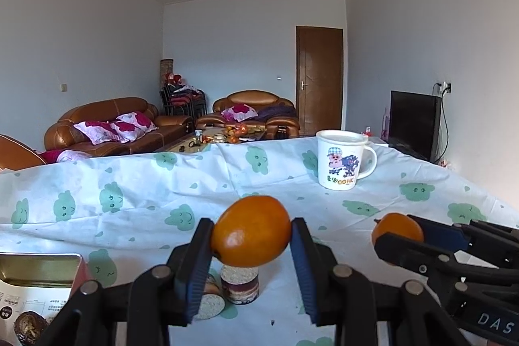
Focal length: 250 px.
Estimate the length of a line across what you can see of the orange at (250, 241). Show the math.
Actual span ≈ 3.4 cm
Endpoints: (250, 195), (250, 267)
Span in pixels = 267 - 195 = 72 px
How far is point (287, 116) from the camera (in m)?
3.672
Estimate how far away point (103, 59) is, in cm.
277.2
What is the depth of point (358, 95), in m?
3.575
